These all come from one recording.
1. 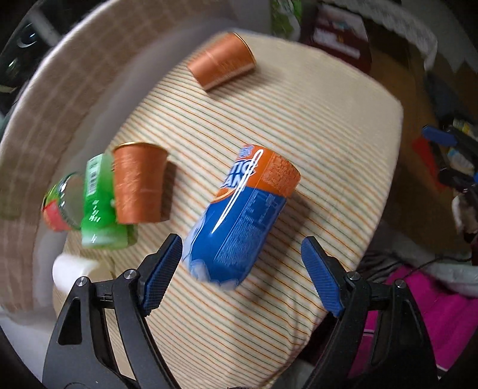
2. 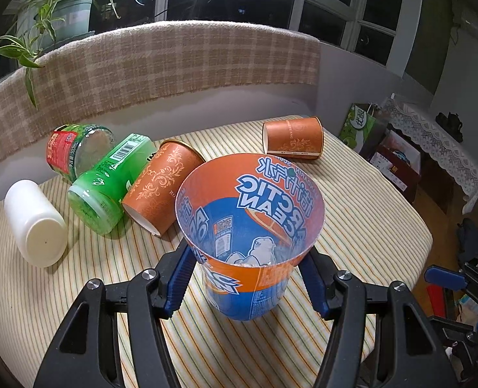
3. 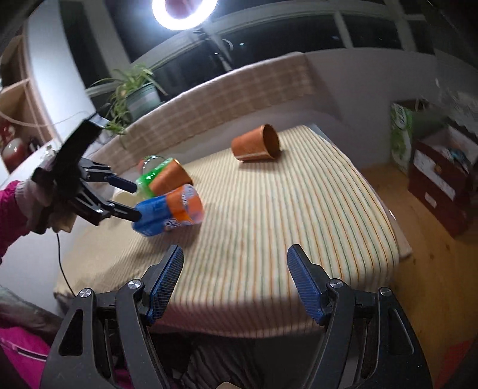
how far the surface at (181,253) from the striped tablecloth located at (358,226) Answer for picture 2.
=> 0.235 metres
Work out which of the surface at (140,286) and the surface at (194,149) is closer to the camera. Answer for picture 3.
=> the surface at (140,286)
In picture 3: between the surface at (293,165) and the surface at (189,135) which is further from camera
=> the surface at (189,135)
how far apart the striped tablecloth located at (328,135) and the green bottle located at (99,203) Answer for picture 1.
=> 0.298 metres
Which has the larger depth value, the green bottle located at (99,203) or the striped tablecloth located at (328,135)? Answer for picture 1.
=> the striped tablecloth
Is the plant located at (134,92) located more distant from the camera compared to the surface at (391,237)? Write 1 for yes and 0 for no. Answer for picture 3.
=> 1
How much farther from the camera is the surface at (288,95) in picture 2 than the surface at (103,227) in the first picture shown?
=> 0.273 metres
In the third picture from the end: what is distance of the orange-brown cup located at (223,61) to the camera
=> 0.205 metres
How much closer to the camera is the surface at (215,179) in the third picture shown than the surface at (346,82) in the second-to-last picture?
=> 0.115 metres
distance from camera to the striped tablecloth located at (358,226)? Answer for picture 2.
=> 0.232 metres
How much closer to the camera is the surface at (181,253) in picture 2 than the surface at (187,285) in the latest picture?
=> 0.115 metres
